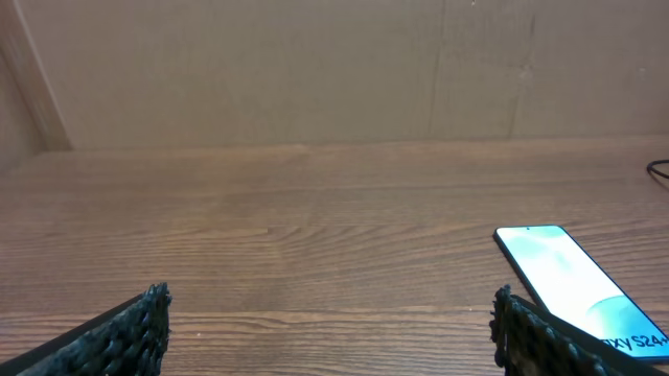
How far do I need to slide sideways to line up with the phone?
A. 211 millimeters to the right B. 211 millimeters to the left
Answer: A
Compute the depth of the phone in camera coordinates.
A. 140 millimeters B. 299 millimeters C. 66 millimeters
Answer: B
